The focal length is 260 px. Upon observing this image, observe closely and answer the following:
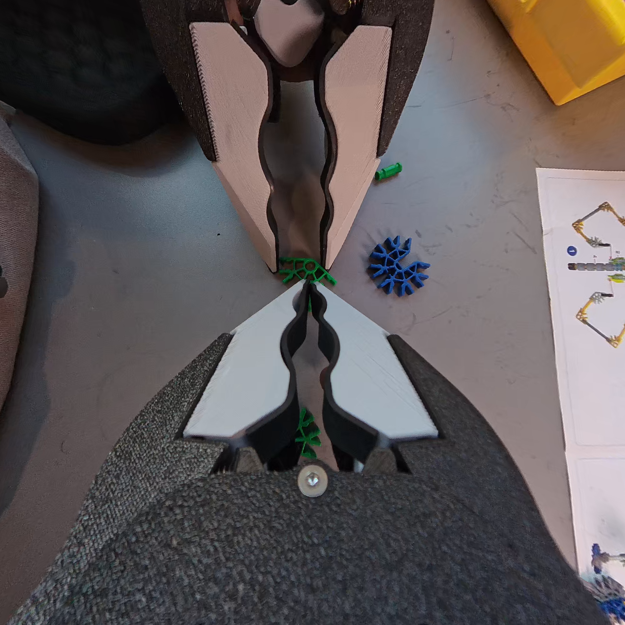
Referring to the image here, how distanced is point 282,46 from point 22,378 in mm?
212

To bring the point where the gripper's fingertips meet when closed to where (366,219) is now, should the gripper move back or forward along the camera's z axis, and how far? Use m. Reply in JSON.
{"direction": "forward", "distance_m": 0.018}

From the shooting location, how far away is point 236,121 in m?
0.103

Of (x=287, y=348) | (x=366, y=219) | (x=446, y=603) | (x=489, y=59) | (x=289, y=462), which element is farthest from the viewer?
(x=489, y=59)

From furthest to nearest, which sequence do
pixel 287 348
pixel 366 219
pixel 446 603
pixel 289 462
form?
pixel 366 219 > pixel 289 462 > pixel 287 348 > pixel 446 603

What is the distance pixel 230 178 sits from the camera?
0.378 feet

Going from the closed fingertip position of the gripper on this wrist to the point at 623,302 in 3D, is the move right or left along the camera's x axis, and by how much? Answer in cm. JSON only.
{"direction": "right", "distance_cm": 20.7}

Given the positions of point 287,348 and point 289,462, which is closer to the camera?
point 287,348

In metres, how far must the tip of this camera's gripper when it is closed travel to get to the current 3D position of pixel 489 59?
0.219

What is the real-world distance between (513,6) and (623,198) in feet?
0.498

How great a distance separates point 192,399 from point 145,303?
11.0cm

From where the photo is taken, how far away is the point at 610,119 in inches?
7.57

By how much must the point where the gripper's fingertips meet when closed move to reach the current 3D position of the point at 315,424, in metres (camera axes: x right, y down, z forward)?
(0.002, 0.080, 0.001)

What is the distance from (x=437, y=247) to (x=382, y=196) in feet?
0.162

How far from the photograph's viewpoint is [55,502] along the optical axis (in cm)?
13.9

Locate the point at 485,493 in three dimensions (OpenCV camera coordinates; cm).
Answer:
(3.5, 3.7, 5.4)

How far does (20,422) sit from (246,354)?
0.154 metres

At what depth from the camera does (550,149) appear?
0.611 ft

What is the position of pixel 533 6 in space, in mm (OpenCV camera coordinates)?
(137, -189, 162)

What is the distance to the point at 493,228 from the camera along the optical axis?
0.176 m

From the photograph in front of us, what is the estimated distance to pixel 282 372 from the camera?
0.081 metres

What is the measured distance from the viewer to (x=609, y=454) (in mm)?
162

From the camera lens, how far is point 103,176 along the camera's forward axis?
16.2cm

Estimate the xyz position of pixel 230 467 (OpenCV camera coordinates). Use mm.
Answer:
(-19, 36, 60)

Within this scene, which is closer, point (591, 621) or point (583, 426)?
point (591, 621)

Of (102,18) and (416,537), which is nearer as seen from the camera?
(416,537)

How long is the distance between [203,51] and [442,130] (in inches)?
6.38
